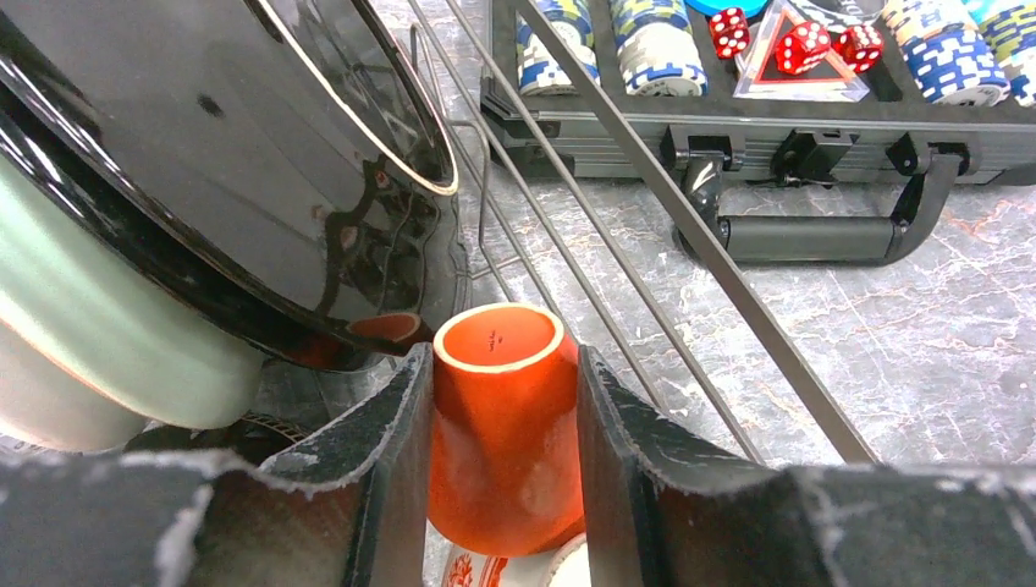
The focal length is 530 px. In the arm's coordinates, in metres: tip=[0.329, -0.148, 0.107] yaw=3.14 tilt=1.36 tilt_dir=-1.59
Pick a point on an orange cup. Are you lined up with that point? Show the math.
Orange cup: pixel (505, 498)
Where the gripper would land if it went straight down: (519, 361)
Offset right in the picture ≈ -0.004 m
Offset up in the picture ≈ -0.037 m
Picture right, in the arm's axes = (cos(yaw), sin(yaw)) = (cos(3.14), sin(3.14)) = (-1.000, 0.002)
Picture up, in the arm's axes = (-sin(yaw), cos(yaw)) = (-0.002, -1.000)
Move = offset right × picture right + offset up × picture up = -0.004 × (-1.000, 0.002) + (-0.037) × (-0.002, -1.000) = (0.004, 0.037) m
Goal = tip + move = (0.329, -0.148) + (0.004, 0.037) = (0.333, -0.111) m
Distance to move = √(0.004² + 0.037²) = 0.037 m
Lined up (within 0.02 m)? 0.037 ≥ 0.02, so no
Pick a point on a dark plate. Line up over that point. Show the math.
Dark plate: pixel (192, 97)
Where the gripper would land if it went straight down: (519, 361)
Offset right in the picture ≈ -0.075 m
Offset up in the picture ≈ 0.041 m
Picture right, in the arm's axes = (cos(yaw), sin(yaw)) = (cos(3.14), sin(3.14)) = (-1.000, 0.002)
Picture up, in the arm's axes = (-sin(yaw), cos(yaw)) = (-0.002, -1.000)
Move = offset right × picture right + offset up × picture up = -0.075 × (-1.000, 0.002) + 0.041 × (-0.002, -1.000) = (0.075, -0.041) m
Goal = tip + move = (0.329, -0.148) + (0.075, -0.041) = (0.404, -0.189) m
Distance to move = √(0.075² + (-0.041)²) = 0.085 m
Lined up before the move (within 0.02 m)? 0.085 ≥ 0.02, so no
